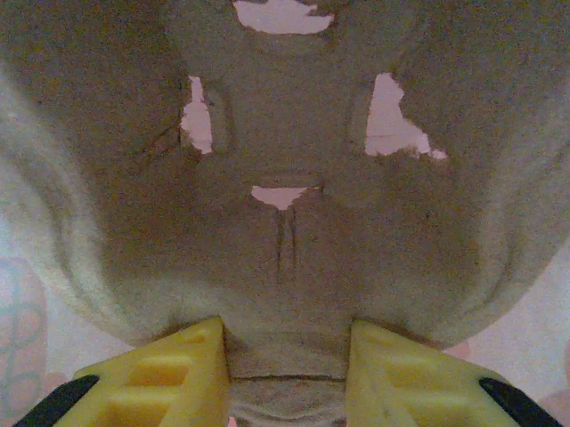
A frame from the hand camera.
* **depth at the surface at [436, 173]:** 0.090 metres
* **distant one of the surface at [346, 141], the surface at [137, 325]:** the surface at [346, 141]
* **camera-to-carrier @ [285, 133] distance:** 0.109 metres
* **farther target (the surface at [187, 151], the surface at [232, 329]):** the surface at [187, 151]
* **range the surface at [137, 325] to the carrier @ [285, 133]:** 0.067 metres
